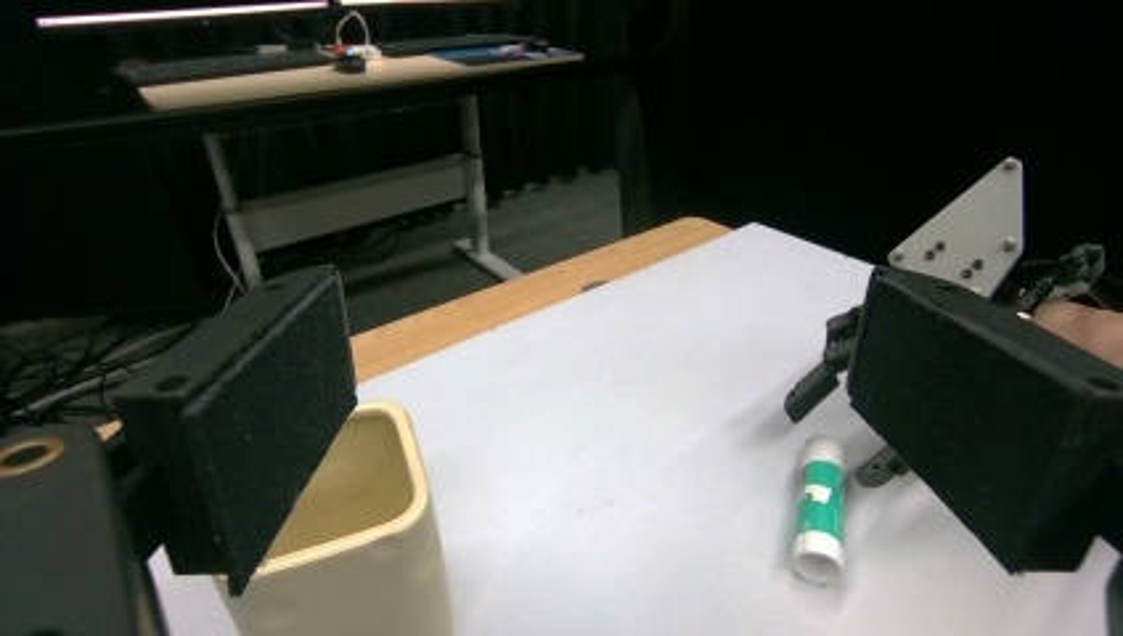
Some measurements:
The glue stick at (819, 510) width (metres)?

~0.024 metres

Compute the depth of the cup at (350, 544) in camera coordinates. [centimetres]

~20.4 centimetres

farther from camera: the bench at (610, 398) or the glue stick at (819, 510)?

The bench

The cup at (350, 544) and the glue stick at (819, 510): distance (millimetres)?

~249 millimetres

